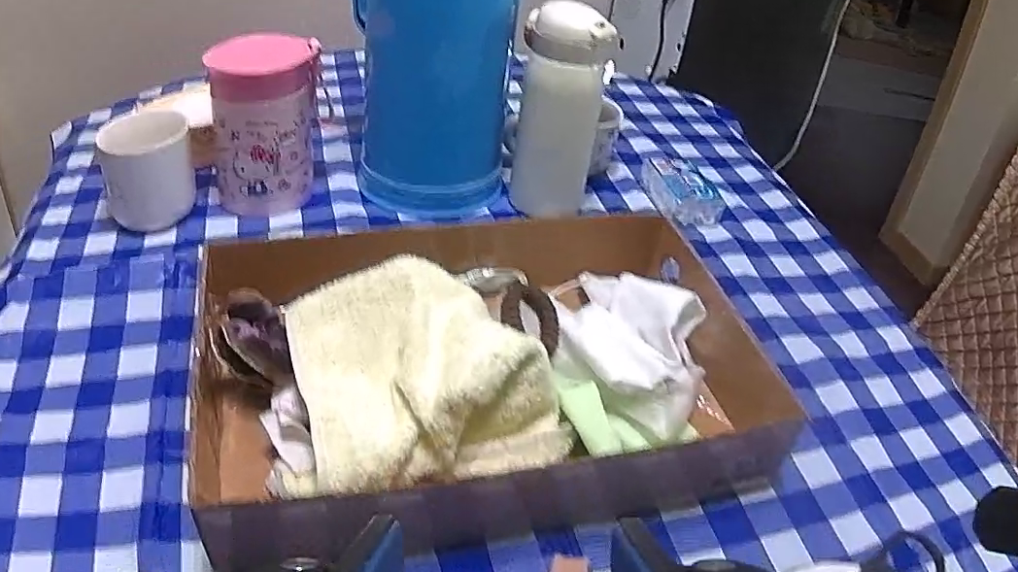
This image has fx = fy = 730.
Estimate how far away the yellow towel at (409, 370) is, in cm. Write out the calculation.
Actual size ≈ 13.6 cm
Opposite edges: (299, 387), (543, 350)
Apparent size = √((543 - 299)² + (387 - 350)²) = 247 px
Distance = focal length · actual size / apparent size = 730 · 13.6 / 247 = 40.2 cm
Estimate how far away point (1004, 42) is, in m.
1.558
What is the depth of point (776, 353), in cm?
53.0
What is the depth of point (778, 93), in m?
1.095
